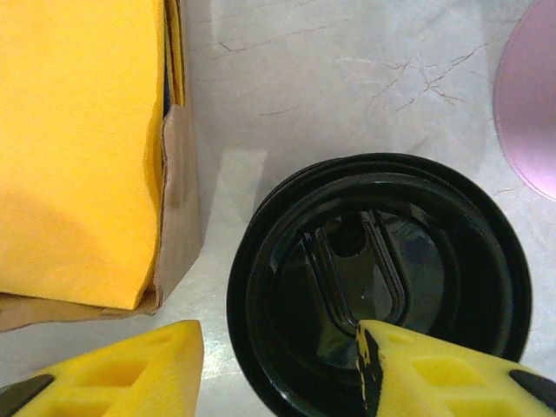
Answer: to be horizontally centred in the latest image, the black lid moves left.
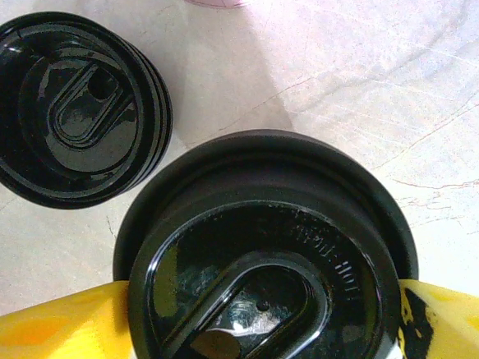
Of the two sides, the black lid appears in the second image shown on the left.
